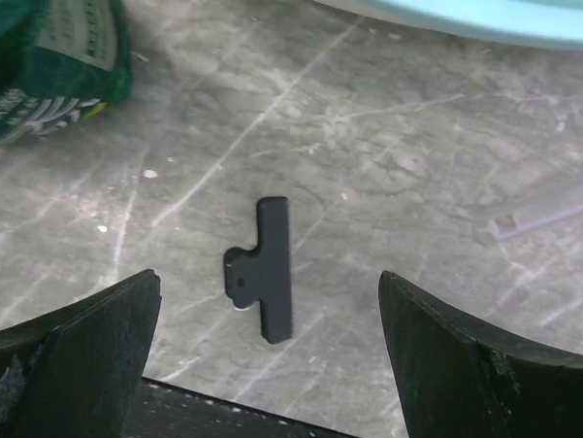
Need the left-right offset of the bag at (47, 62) wrt the fingertips. In mm, please. A rough figure will do. Leave out the unit. Positive means left. 83
Would you say the black clip is left or right of the gripper? left
how far in front of the tool tip is the bag, along the approach
In mm, please. A rough figure will do. Leave out the unit. 56
